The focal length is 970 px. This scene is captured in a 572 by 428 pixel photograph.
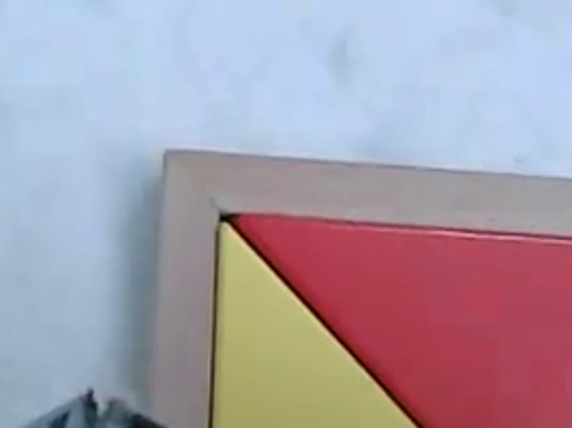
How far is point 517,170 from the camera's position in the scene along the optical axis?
15.9 cm

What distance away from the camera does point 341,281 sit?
145mm

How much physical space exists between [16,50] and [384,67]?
0.188 ft

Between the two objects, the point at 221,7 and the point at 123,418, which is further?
the point at 221,7

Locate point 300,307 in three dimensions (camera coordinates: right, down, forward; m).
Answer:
(0.002, 0.014, 0.143)

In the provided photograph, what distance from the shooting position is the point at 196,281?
0.143 metres

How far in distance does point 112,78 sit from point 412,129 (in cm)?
4.7

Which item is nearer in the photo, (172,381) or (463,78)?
(172,381)

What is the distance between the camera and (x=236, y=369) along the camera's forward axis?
139mm

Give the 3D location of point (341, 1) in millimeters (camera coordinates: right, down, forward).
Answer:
(8, -34, 158)

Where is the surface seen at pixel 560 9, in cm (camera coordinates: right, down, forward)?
(4.3, -3.2, 16.6)

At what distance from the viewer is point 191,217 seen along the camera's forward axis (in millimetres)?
145

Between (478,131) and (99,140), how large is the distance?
0.059 metres

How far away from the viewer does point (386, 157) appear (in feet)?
0.508

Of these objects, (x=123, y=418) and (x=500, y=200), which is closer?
(x=123, y=418)

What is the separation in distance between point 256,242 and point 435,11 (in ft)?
0.160

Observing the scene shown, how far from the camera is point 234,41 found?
0.153m

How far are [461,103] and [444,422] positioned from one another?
5.0cm

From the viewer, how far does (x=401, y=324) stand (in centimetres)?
14.5

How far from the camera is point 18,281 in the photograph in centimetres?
13.9

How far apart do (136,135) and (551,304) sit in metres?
0.066
